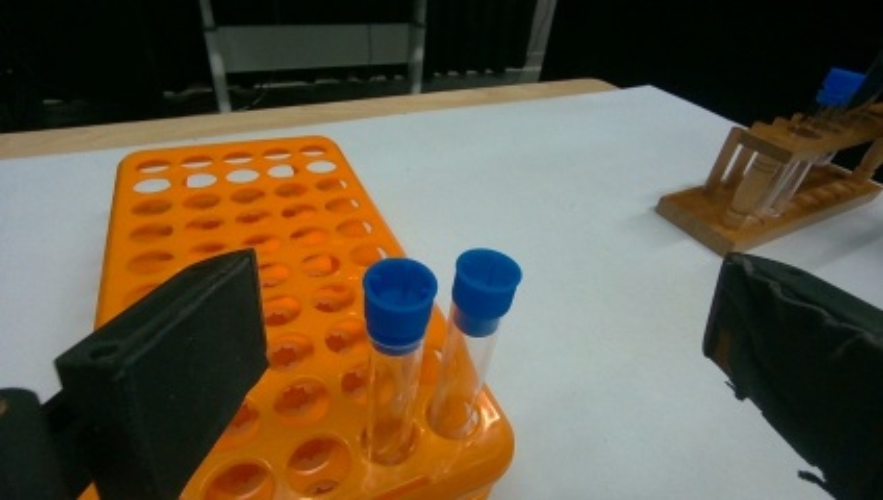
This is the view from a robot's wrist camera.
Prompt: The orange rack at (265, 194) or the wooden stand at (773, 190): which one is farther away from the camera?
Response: The wooden stand is more distant.

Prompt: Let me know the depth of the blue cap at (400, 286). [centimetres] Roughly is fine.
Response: About 10 cm.

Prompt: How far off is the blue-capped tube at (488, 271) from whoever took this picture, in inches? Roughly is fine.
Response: It's about 5 in away.

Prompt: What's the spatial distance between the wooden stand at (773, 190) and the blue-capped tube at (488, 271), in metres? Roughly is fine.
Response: The distance is about 0.31 m.

